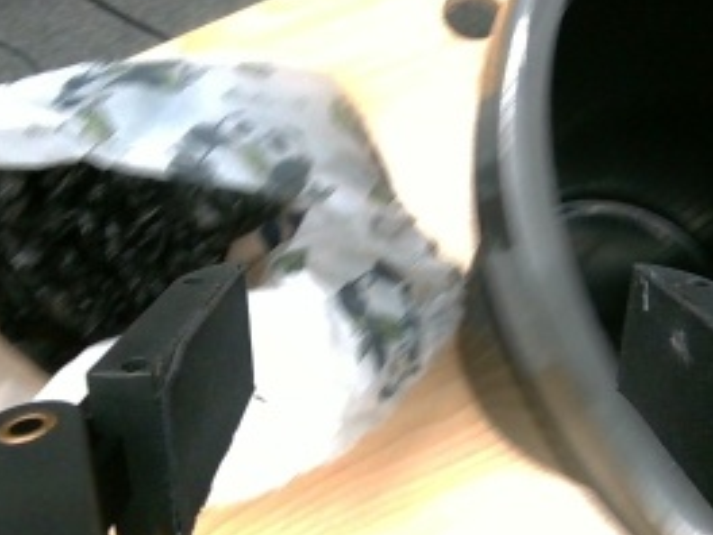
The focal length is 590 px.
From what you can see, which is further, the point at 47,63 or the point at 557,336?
the point at 47,63

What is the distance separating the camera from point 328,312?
264 mm

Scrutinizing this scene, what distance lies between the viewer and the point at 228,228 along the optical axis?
332 millimetres

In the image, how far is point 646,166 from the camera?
36.3cm

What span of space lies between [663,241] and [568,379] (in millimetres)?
325

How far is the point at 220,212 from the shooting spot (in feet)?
1.061

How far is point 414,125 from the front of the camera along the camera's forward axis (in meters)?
0.442

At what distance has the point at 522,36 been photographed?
0.149m

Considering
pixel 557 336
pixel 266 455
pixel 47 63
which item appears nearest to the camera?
pixel 557 336

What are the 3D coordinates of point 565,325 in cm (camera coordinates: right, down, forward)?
(4.6, 1.3, 12.8)

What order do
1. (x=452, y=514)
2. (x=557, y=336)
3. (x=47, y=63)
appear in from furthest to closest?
(x=47, y=63) > (x=452, y=514) > (x=557, y=336)

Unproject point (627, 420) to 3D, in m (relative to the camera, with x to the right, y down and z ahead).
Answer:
(0.051, 0.028, 0.107)

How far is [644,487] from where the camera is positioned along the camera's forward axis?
10.9cm

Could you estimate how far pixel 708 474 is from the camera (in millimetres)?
78

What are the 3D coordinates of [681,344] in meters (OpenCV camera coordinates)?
(0.047, 0.011, 0.083)

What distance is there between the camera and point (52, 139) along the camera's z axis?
21.8 cm

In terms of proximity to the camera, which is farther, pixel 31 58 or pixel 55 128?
pixel 31 58

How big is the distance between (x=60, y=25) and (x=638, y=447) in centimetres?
140.1

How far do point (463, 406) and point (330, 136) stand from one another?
202 millimetres

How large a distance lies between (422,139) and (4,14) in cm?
118.7

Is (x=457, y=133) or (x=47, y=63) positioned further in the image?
(x=47, y=63)

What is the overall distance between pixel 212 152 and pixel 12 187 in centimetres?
16.9

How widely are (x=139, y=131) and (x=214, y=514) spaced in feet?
0.843
